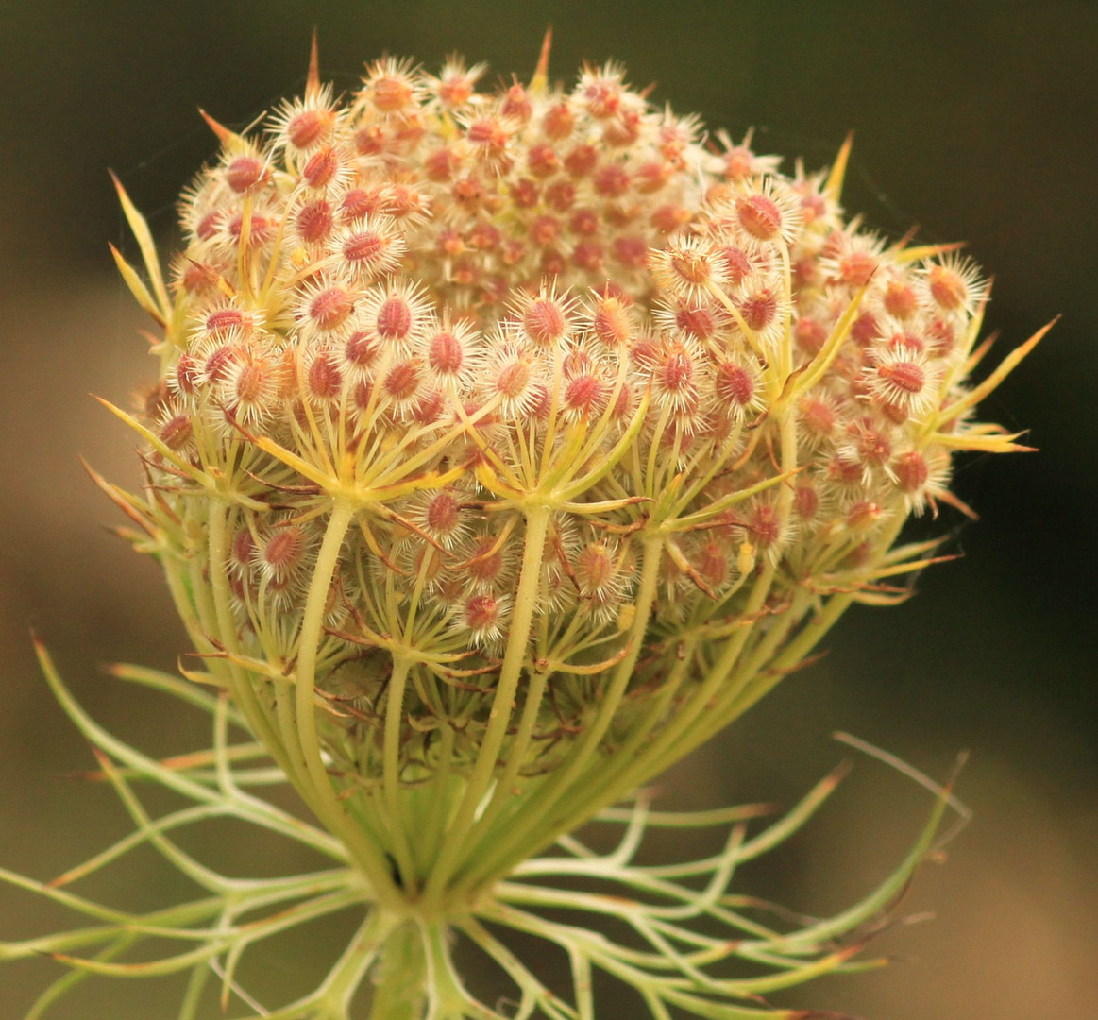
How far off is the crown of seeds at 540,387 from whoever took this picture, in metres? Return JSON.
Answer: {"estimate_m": 0.086}
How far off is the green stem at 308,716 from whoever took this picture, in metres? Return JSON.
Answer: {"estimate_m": 0.093}
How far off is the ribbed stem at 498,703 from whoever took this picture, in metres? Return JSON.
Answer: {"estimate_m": 0.092}
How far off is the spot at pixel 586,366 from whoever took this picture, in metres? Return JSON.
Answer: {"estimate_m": 0.087}
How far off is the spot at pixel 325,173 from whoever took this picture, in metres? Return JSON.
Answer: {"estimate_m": 0.092}
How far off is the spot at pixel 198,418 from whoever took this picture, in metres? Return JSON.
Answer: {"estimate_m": 0.089}
